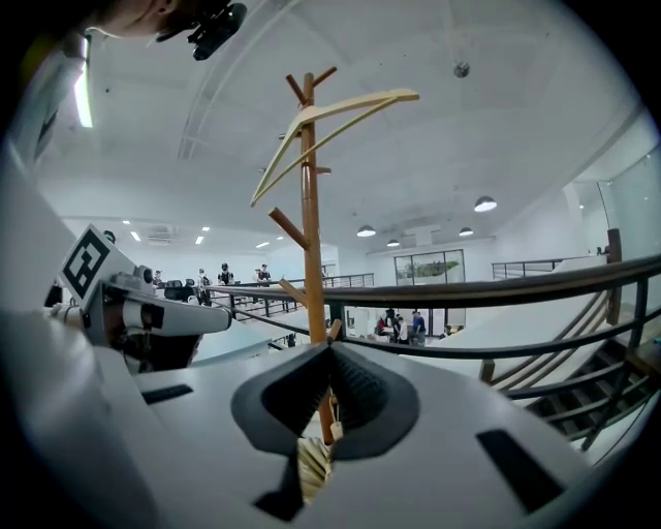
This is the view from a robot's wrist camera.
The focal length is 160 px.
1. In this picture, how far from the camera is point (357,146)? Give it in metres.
2.456 metres
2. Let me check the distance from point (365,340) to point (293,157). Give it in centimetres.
318.2 centimetres
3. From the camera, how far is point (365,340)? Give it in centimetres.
61.2 centimetres
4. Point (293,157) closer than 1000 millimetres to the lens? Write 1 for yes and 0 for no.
0
